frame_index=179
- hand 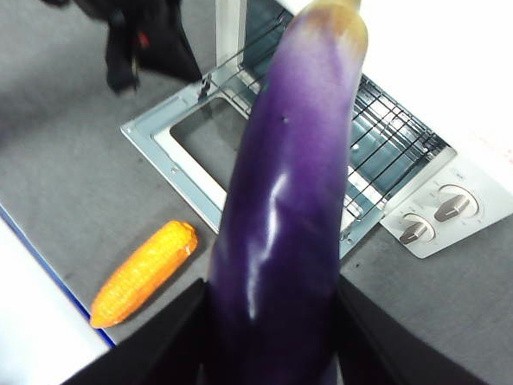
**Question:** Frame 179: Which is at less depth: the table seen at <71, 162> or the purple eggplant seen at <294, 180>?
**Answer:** the purple eggplant

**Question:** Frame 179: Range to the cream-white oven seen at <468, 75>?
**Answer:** 342 millimetres

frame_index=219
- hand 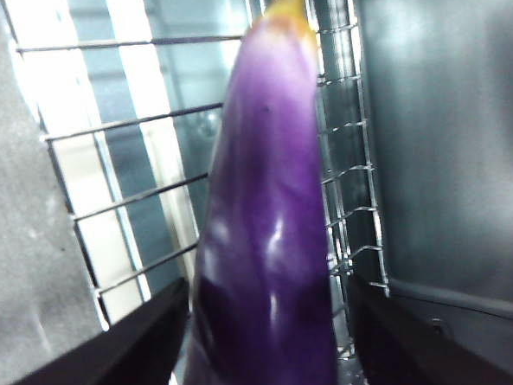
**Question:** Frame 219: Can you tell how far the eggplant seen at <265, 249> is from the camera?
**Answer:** 113 millimetres

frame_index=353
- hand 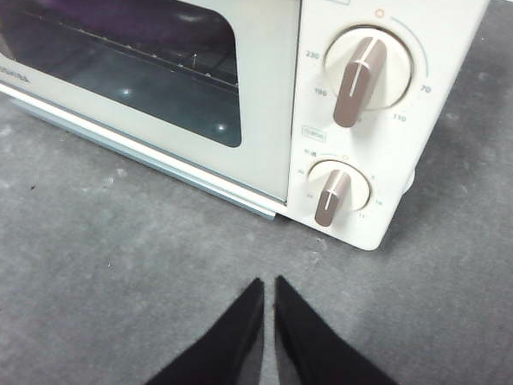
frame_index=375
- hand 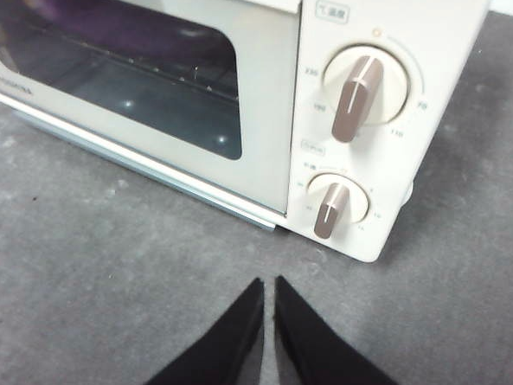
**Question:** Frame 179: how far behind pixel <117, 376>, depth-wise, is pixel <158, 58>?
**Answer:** 270 millimetres

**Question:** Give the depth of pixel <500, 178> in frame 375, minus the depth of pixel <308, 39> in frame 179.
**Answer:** 212 millimetres

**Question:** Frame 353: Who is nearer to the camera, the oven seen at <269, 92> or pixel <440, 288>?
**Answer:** the oven seen at <269, 92>

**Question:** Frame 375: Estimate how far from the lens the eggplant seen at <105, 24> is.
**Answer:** 230 millimetres

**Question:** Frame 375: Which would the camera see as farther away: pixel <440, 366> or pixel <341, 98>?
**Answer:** pixel <440, 366>

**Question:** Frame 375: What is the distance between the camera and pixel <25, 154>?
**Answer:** 354 millimetres

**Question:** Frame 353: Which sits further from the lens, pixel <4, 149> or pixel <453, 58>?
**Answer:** pixel <4, 149>

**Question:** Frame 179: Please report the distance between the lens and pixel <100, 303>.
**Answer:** 393 millimetres

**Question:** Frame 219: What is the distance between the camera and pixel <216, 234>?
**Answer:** 121 millimetres

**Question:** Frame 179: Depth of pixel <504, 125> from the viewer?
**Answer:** 323 millimetres

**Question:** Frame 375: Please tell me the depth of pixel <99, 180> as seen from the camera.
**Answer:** 334 millimetres

